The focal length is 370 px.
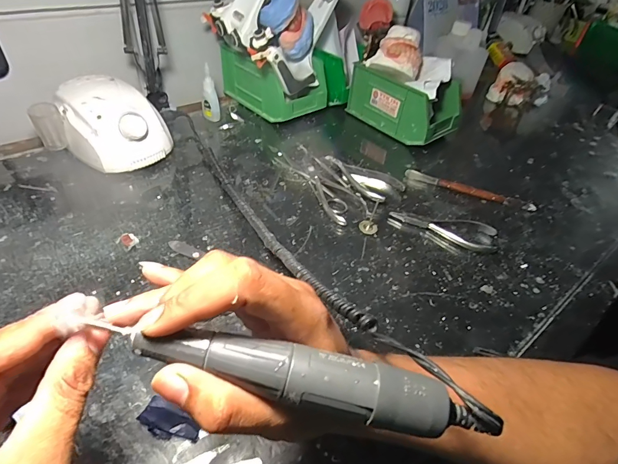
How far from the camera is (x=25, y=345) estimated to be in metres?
0.156

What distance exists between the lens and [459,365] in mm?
252

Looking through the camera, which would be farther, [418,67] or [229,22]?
[418,67]

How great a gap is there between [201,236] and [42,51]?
35.0 cm

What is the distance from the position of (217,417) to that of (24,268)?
1.032 ft

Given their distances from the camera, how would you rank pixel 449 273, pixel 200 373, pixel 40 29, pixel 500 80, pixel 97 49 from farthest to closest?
pixel 500 80
pixel 97 49
pixel 40 29
pixel 449 273
pixel 200 373

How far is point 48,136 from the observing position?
1.471 ft

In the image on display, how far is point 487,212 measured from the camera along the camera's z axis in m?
0.483

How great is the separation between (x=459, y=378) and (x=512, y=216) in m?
0.314

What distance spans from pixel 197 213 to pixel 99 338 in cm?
26.8

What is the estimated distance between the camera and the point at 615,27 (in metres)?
1.057

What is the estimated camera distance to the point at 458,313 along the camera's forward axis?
0.360m

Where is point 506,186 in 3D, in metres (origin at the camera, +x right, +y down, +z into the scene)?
(0.287, -0.067, 0.535)

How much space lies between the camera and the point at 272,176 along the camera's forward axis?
0.497 m

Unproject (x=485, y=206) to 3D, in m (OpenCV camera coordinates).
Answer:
(0.236, -0.034, 0.492)

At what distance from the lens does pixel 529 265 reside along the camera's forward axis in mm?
412

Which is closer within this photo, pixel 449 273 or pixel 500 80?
pixel 449 273

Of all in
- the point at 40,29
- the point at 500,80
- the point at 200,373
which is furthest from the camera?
the point at 500,80

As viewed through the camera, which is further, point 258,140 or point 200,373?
point 258,140

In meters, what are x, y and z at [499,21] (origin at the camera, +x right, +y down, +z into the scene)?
(0.551, -0.607, 1.059)

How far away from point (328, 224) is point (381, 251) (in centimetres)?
7.1

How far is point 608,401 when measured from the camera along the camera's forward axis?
0.782 feet

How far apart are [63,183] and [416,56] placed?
521mm
